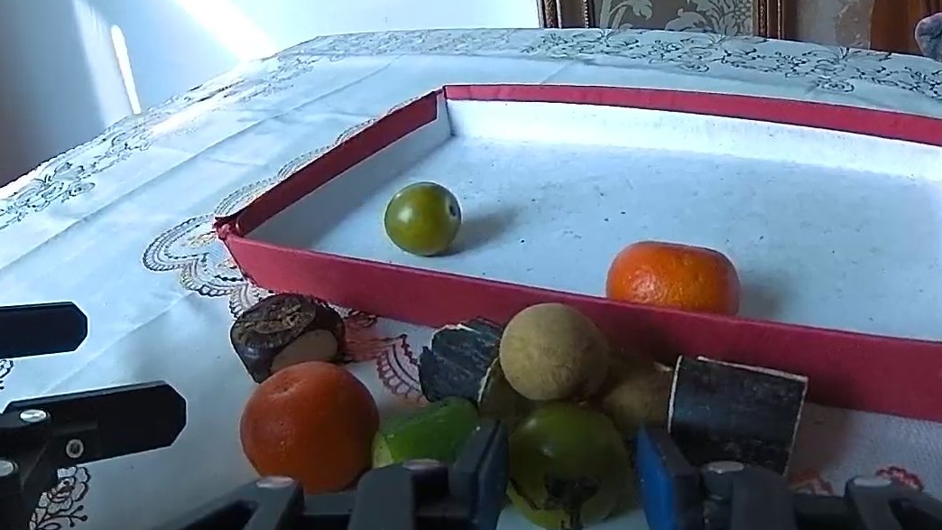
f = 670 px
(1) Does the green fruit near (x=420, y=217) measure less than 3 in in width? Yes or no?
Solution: Yes.
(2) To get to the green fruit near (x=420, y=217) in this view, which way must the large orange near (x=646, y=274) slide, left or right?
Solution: Left.
